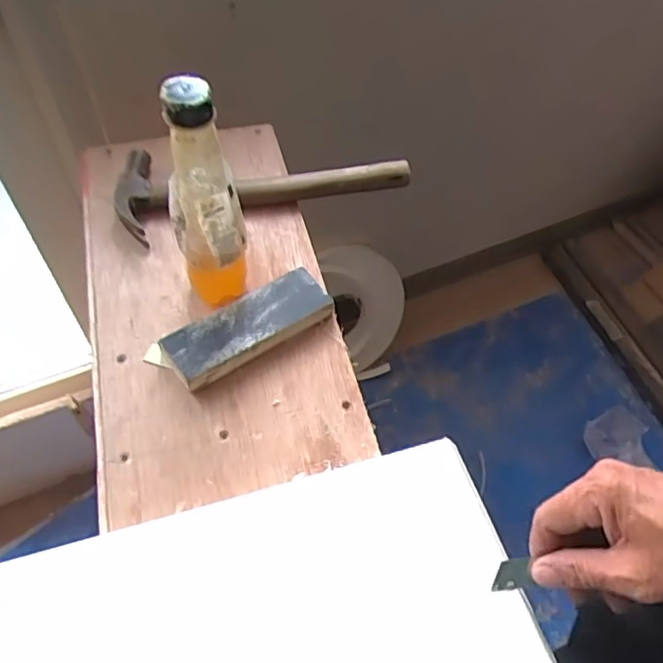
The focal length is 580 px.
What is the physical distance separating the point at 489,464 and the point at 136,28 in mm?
1060

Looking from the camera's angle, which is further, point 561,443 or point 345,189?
point 561,443

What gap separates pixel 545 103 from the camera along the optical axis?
53.12 inches

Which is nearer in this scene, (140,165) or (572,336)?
(140,165)

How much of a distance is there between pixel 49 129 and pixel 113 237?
12.18 inches

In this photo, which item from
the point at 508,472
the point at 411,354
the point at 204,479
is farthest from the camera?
the point at 411,354

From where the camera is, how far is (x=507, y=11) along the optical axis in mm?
1052

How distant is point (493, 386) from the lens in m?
1.400

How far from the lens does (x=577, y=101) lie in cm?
138.1

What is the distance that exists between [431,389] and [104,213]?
0.977 m

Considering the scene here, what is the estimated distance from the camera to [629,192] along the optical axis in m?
1.662

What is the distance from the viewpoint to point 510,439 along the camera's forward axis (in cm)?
132.0

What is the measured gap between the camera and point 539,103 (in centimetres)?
133.3

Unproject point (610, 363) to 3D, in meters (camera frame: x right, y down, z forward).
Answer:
(0.722, 0.084, 1.499)

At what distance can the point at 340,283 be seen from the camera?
1.245 m

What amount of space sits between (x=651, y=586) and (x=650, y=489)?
0.175 ft

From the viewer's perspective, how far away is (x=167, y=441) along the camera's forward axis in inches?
17.01

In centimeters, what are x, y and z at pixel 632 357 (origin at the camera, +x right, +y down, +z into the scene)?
(77.5, 6.7, 149.0)

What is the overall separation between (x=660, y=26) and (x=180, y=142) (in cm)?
132.1

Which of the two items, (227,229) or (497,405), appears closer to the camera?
(227,229)

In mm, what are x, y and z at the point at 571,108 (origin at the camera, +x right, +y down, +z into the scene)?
(578, -537, 1395)

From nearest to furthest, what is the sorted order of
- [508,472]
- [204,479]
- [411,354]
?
1. [204,479]
2. [508,472]
3. [411,354]

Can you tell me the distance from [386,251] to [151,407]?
100.1 centimetres
